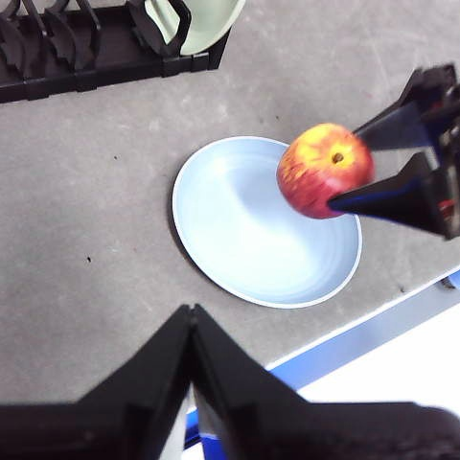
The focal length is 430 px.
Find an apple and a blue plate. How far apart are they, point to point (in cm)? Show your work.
Apple: at (327, 163), depth: about 33.8 cm
Blue plate: at (277, 258), depth: about 43.2 cm
Gap across the image: about 8.2 cm
Depth gap = 43.2 - 33.8 = 9.4 cm
Straight-line distance = sqrt(gap across the image^2 + depth gap^2) = sqrt(8.2^2 + 9.4^2) = 12.5 cm
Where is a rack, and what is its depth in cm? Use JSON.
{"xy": [13, 57], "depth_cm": 46.9}
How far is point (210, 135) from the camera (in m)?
0.501
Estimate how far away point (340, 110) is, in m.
0.570
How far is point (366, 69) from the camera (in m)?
0.624
